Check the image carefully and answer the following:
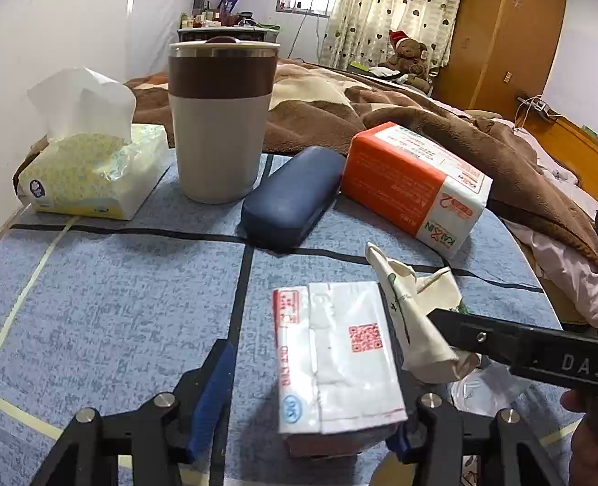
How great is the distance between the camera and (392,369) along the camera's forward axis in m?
0.07

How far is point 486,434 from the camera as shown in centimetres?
5.6

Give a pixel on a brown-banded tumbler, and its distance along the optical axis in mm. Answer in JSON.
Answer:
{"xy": [222, 124], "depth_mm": 190}

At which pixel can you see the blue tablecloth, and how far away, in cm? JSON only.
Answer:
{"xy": [116, 305], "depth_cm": 14.7}

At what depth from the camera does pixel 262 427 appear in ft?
0.37

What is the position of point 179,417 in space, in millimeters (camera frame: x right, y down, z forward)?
(-35, 49, 65)

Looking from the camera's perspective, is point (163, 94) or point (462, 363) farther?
point (163, 94)

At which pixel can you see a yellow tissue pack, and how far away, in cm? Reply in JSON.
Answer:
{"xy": [93, 171], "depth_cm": 17.3}

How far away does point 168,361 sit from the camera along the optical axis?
0.425 feet

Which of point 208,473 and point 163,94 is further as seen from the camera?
point 163,94

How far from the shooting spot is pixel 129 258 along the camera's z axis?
175mm

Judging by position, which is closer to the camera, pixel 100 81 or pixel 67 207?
pixel 100 81

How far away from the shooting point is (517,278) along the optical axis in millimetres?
237

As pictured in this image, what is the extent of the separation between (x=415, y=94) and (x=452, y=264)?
59.46 inches

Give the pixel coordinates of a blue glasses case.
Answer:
(292,194)

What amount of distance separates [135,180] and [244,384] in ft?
0.59

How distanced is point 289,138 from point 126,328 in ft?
1.28

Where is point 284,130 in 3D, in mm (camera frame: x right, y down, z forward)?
(-25, -198, 473)

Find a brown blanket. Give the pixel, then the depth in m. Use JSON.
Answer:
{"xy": [393, 111], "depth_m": 0.600}

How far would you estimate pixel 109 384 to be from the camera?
0.11m

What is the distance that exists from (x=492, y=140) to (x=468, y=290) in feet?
1.71

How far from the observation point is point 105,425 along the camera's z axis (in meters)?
0.06
